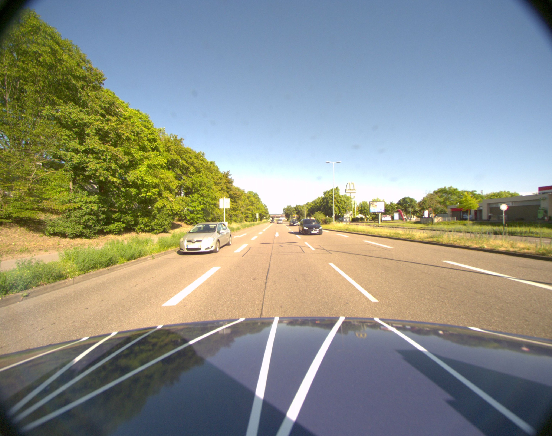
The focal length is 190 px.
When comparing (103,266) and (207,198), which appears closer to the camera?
(103,266)

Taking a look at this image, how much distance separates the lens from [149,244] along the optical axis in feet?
32.2

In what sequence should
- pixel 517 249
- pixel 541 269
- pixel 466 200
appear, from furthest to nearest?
pixel 466 200, pixel 517 249, pixel 541 269

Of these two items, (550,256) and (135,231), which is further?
(135,231)

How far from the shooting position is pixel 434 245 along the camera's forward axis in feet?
33.0

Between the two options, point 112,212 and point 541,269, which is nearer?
point 541,269

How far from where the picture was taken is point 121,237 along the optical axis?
43.2 feet

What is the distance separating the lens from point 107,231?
1202cm

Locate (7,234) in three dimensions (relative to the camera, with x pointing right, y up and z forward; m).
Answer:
(-11.90, -0.65, 8.54)

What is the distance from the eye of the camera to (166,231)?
57.1 feet

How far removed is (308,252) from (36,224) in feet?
46.5

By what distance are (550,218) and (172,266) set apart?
50.7 m

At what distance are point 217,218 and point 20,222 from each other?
2471cm

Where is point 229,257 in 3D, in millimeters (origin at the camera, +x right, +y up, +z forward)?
(-2170, -1717, 8904)

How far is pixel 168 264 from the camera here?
313 inches

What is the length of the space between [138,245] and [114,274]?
3386mm

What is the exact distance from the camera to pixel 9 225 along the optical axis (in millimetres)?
9042

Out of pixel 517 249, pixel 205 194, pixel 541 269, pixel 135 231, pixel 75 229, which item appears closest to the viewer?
pixel 541 269

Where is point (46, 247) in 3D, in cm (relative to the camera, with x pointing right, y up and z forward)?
(-1027, -124, 863)

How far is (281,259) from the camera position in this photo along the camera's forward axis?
7912mm

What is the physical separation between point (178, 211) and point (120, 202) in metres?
6.16

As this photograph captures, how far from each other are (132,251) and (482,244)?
1478cm

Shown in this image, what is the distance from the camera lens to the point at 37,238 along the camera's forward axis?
9196mm
